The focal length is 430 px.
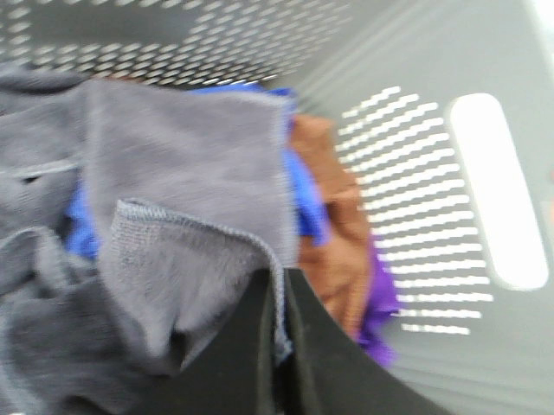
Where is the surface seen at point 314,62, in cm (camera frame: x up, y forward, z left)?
(8.6, 29.2, -2.7)

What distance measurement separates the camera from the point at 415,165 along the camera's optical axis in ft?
0.943

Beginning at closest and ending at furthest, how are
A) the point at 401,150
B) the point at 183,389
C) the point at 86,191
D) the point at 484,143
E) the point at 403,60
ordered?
the point at 183,389 < the point at 86,191 < the point at 484,143 < the point at 403,60 < the point at 401,150

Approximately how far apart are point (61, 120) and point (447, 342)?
10.55 inches

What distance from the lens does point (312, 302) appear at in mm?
97

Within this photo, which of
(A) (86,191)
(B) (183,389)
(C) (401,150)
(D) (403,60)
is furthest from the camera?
(C) (401,150)

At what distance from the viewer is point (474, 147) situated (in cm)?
25.2

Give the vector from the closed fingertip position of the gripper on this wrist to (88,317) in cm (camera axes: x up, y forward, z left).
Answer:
(-2.1, 5.5, 7.6)

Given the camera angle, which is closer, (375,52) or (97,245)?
(97,245)

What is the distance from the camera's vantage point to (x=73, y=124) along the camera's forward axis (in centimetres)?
21.1

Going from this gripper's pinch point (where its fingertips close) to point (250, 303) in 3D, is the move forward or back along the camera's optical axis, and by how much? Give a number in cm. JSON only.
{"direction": "back", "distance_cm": 2.5}

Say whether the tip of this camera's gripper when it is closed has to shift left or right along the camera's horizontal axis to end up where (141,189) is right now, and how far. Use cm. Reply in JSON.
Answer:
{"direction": "left", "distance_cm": 6.3}

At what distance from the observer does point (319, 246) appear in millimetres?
251

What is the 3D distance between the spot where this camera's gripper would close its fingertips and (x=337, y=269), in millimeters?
144

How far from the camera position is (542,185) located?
0.225 m

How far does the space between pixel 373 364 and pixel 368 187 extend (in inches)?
10.21

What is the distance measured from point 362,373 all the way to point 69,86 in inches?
8.46

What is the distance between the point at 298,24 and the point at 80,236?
0.161 metres

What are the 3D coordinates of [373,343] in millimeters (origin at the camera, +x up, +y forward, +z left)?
(-115, 318, -72)

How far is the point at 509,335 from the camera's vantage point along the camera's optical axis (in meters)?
0.249

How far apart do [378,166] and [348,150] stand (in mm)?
30

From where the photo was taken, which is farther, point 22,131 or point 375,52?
point 375,52

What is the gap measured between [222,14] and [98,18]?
0.058 metres

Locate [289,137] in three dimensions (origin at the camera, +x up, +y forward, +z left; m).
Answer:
(0.035, 0.293, -0.010)

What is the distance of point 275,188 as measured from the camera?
0.229m

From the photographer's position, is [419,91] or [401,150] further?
[401,150]

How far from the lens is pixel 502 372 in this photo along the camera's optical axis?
0.817 ft
